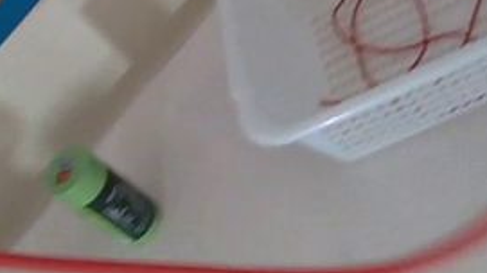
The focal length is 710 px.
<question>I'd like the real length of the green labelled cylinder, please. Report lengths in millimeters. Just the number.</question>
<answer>111</answer>
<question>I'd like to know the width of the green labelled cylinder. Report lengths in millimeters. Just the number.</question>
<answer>45</answer>
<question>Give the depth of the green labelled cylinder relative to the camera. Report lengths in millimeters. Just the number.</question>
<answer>581</answer>
